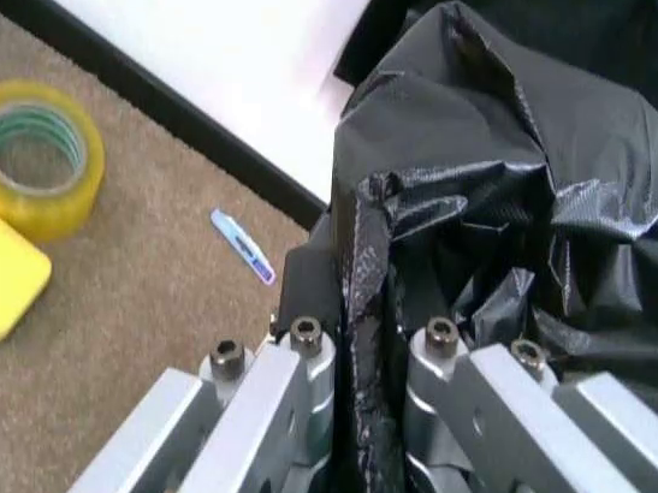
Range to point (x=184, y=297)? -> Measured from the camera, point (x=184, y=297) is 45.9 centimetres away.
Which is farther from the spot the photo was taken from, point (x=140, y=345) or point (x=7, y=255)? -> From the camera's viewpoint, the farther of point (x=140, y=345) and point (x=7, y=255) is point (x=140, y=345).
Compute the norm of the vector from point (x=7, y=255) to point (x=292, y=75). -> The vector from point (x=7, y=255) to point (x=292, y=75) has a length of 31.9 centimetres.
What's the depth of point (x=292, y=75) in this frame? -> From where the picture was taken, point (x=292, y=75) is about 46.0 centimetres away.
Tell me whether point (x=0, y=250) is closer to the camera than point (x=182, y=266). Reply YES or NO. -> YES
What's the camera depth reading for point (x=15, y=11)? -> The depth of point (x=15, y=11) is 43.3 centimetres.
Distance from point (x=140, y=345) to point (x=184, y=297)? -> The distance from point (x=184, y=297) to point (x=140, y=345) is 6.7 centimetres.
